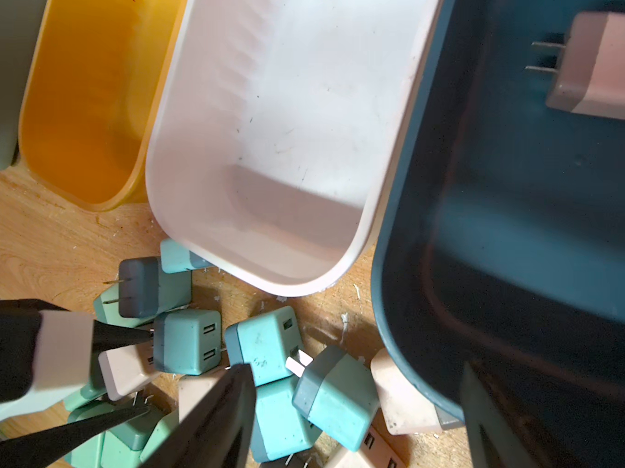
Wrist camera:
(1) The pink plug at (615, 64) should sit in the middle of the final image. Trimming is not allowed, only adding canvas: which side, right or left?
Solution: right
(2) To group a napkin with the dark blue tray at (547, 230), which side of the photo, right or left, should it be placed on?
Solution: right
(3) Facing the lens head-on, would the dark blue tray at (547, 230) be off to your left or right?
Solution: left
